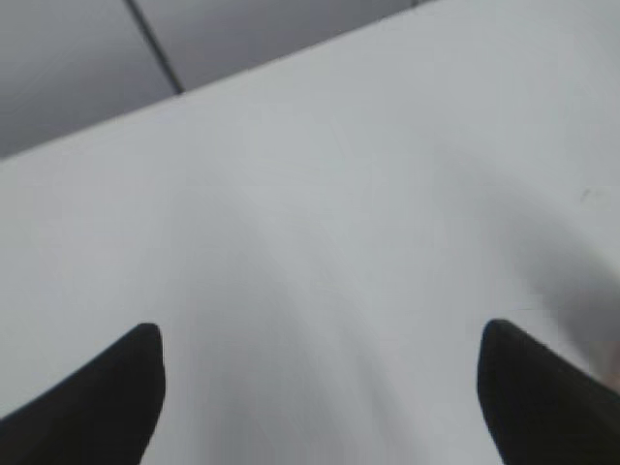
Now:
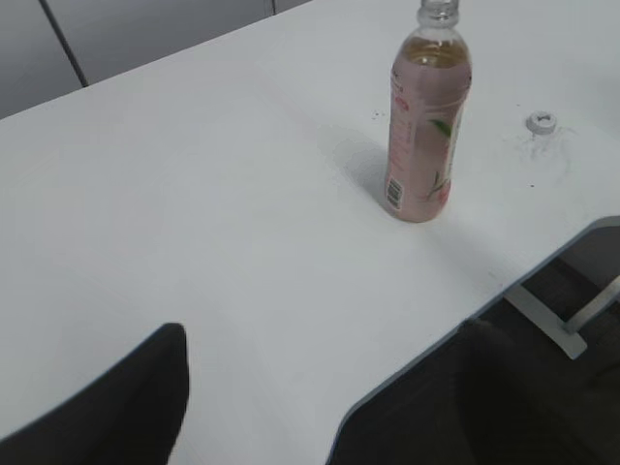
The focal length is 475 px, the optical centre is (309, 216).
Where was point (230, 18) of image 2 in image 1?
out of view
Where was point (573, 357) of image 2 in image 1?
out of view
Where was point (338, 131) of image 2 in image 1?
[512, 212]
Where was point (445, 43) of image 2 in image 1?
out of view
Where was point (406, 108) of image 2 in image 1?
out of view
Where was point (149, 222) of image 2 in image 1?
[224, 348]
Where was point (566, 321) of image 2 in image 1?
out of view
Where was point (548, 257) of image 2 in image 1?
out of view
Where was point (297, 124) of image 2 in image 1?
[447, 191]
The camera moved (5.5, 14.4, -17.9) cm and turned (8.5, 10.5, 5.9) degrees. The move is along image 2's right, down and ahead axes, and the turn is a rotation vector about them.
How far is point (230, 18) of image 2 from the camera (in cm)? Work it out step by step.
Match in image 1: out of view, so can't triangulate
Depth ~ 80.2 cm
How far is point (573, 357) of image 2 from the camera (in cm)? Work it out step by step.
Match in image 1: out of view, so can't triangulate
Depth ~ 117.0 cm
